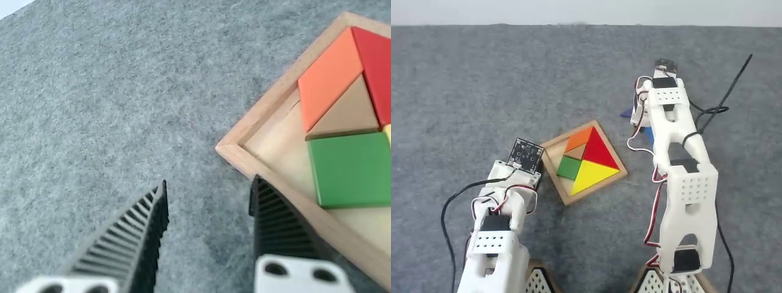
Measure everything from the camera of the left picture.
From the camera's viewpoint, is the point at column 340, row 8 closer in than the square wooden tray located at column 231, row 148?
no
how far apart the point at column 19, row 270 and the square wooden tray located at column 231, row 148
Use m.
Just about 0.165 m.
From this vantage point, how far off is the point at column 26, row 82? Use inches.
The camera is 11.0 in from the point at column 26, row 82.
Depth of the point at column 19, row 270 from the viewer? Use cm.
Around 18.7 cm.
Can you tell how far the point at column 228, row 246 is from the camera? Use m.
It's roughly 0.151 m from the lens.
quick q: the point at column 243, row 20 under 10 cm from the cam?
no
